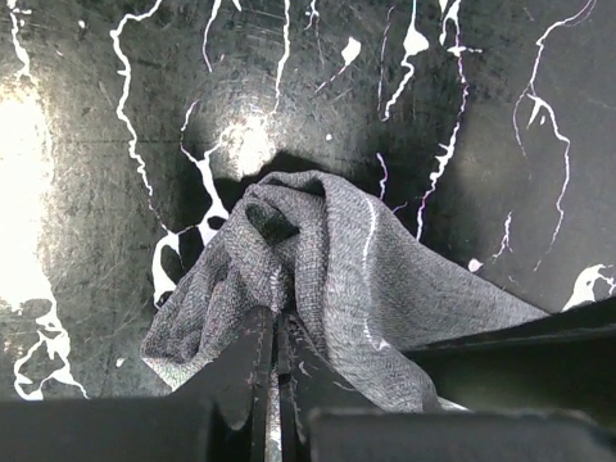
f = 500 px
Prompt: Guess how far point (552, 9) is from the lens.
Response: Around 16.9 centimetres.

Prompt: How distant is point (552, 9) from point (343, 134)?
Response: Around 8.0 centimetres.

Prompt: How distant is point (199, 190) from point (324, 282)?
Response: Around 4.8 centimetres.

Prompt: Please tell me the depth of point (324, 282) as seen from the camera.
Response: Around 13.8 centimetres.

